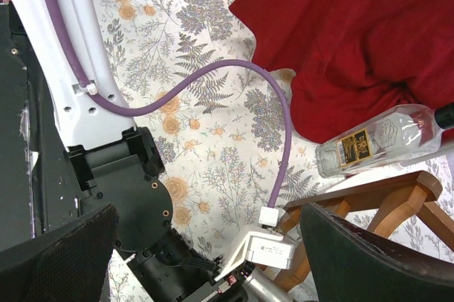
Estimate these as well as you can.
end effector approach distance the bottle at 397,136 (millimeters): 223
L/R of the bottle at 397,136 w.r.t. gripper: right
